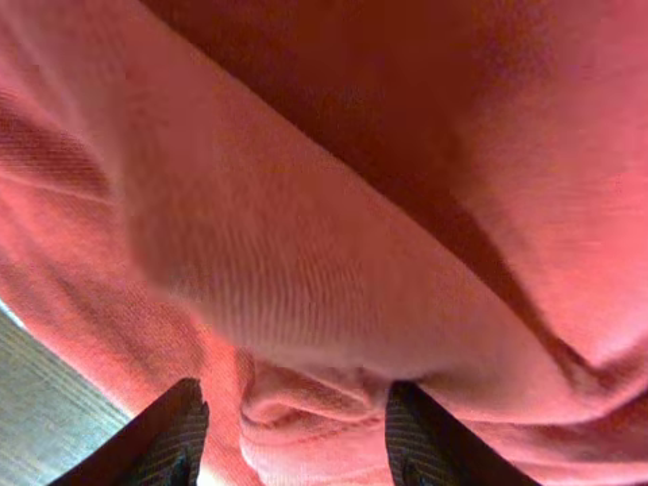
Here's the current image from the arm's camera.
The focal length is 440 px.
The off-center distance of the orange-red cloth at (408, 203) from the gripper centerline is 2.2 centimeters to the right.
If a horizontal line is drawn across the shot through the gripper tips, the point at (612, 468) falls below it.
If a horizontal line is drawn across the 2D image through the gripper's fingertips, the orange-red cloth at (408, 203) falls above it.
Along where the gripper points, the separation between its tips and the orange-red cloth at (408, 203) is 1.0 centimeters.
